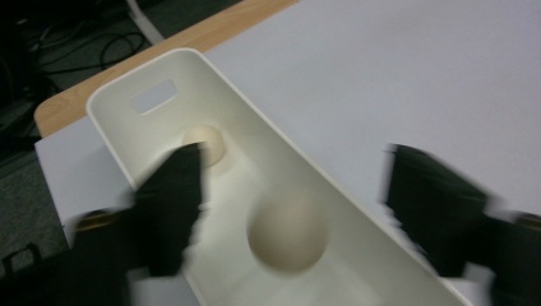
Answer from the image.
Prompt: Give me the depth of the point at 314,277.
[A] 21.8 centimeters [B] 46.2 centimeters
Response: [A]

Prompt: Please tell me the depth of the point at 157,256 as seen from the camera.
[A] 12.2 centimeters [B] 3.2 centimeters [C] 6.3 centimeters
Response: [C]

Prompt: Given the point at 334,208 and the point at 470,140, return the one farther from the camera.
[A] the point at 334,208 [B] the point at 470,140
Response: [B]

Prompt: If you measured from the camera, how much farther would the point at 21,222 be than the point at 324,89?
[A] 71.4 centimeters [B] 32.7 centimeters [C] 15.0 centimeters
Response: [A]

Prompt: Any idea how far the point at 21,222 is from the point at 334,208?
[A] 132.7 centimeters [B] 63.5 centimeters [C] 91.8 centimeters
Response: [A]

Prompt: What is the Euclidean distance between the point at 223,61 and the point at 157,256?
[A] 17.0 centimeters [B] 33.7 centimeters
Response: [B]

Prompt: Work out how far the point at 223,61 is from the camera's viewpoint.
[A] 64.9 centimeters [B] 20.5 centimeters [C] 36.5 centimeters
Response: [C]

